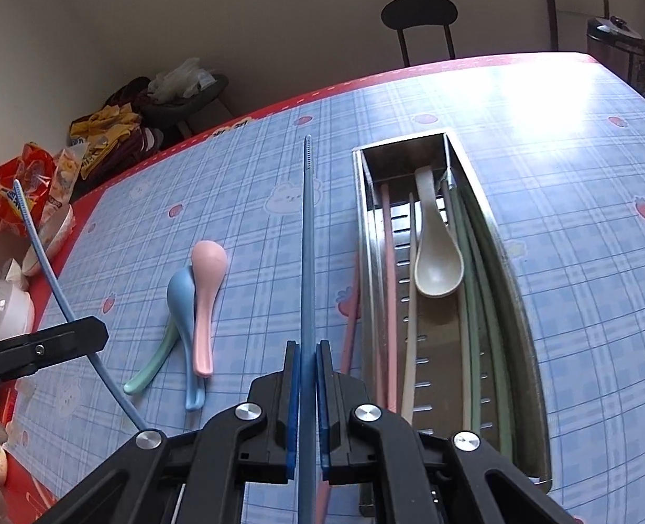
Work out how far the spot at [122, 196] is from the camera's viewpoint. The camera is 53.8 centimeters from the spot at [122, 196].
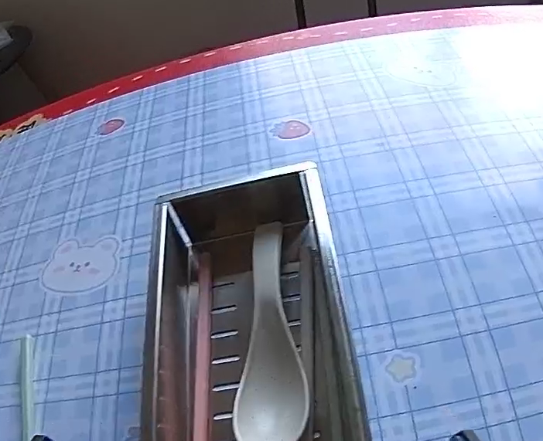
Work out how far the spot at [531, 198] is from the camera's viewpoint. The camera is 27.8 centimeters from the spot at [531, 198].
